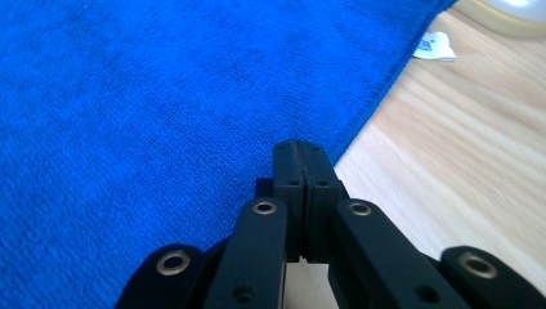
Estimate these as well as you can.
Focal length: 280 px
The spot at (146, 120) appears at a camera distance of 11.6 cm.
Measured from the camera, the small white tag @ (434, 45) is 15.5 cm away.
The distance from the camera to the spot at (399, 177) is 11.7 cm.
